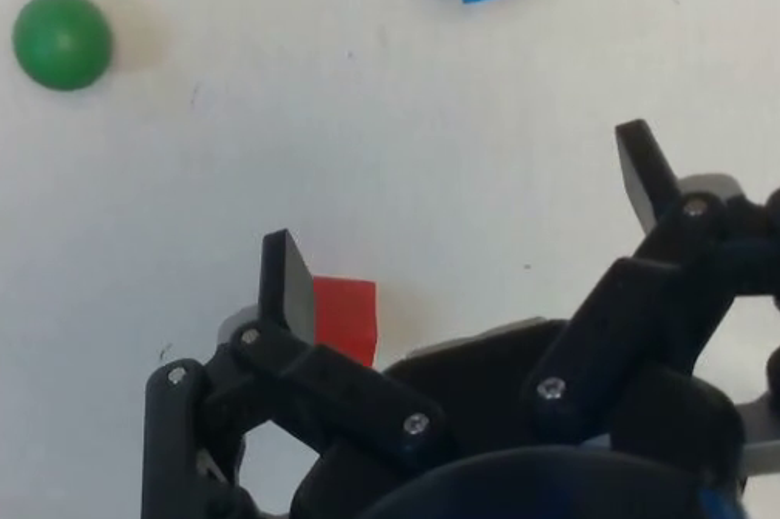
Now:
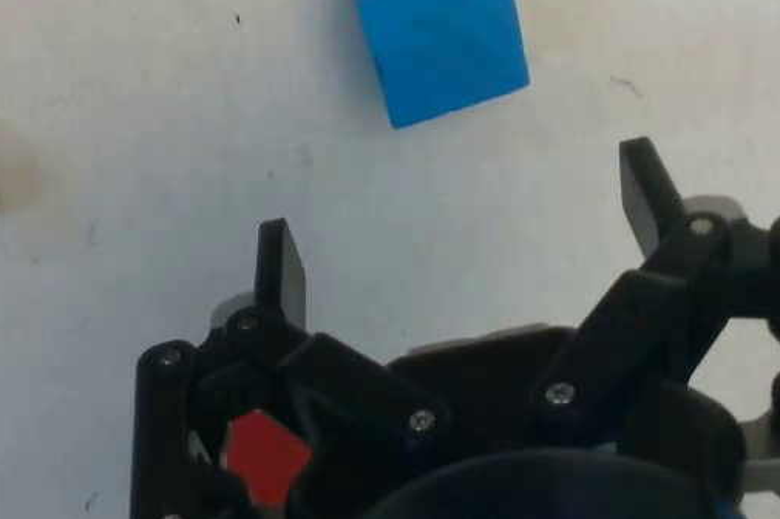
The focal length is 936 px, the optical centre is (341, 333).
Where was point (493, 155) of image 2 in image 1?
[545, 46]
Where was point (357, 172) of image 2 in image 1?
[426, 54]
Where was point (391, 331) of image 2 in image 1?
[443, 207]
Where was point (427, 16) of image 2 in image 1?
out of view
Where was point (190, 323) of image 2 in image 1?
[269, 187]
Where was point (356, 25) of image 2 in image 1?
out of view
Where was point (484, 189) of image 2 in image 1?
[535, 77]
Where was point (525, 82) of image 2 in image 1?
out of view
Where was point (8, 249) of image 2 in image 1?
[122, 106]
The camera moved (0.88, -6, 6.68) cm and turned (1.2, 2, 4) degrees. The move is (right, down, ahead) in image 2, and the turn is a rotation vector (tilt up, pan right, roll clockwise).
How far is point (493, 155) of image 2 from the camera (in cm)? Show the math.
In image 1: (545, 46)
Lens distortion: small
Without the rotation = (545, 46) rotated by (-1.2, -2, -4) degrees = (490, 57)
Parallax in y = 57 − 155 = -98 px
Pixels from centre = 57 − 333 = -276 px
Depth = (focal length × move down − pixels from centre × move ahead) / parallax = (936 × (-6) − (-276) × 6.68) / (-98) = (-5616 − (-1843.68)) / (-98) = -3772.32 / (-98) = 38.5 cm
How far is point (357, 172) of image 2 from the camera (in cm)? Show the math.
In image 1: (426, 54)
Lens distortion: small
Without the rotation = (426, 54) rotated by (-1.2, -2, -4) degrees = (374, 72)
Parallax in y = 72 − 172 = -100 px
Pixels from centre = 72 − 333 = -261 px
Depth = (focal length × move down − pixels from centre × move ahead) / parallax = (936 × (-6) − (-261) × 6.68) / (-100) = (-5616 − (-1743.48)) / (-100) = -3872.52 / (-100) = 38.7 cm
